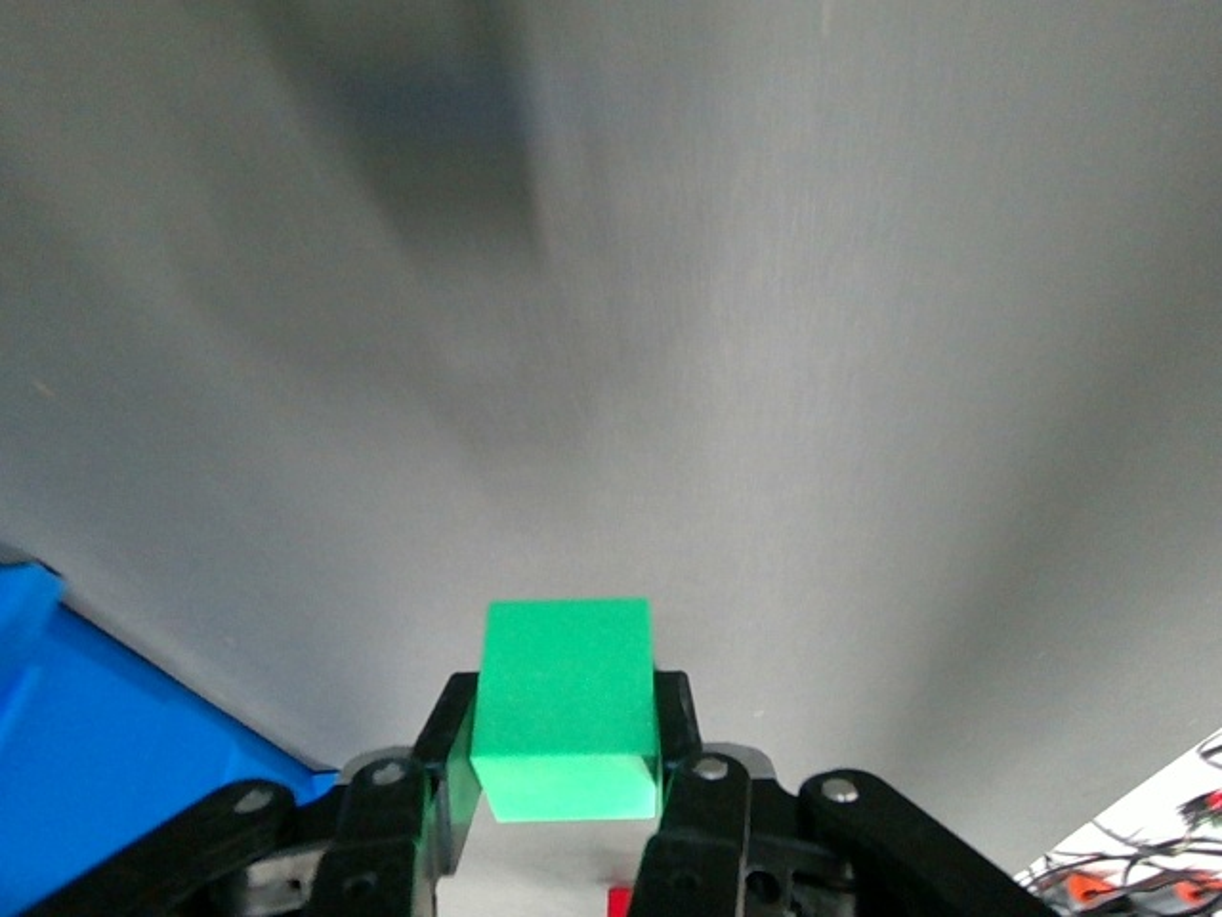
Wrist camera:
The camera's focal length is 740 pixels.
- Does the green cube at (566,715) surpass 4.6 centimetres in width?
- no
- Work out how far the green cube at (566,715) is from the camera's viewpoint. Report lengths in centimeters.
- 13.9 centimetres
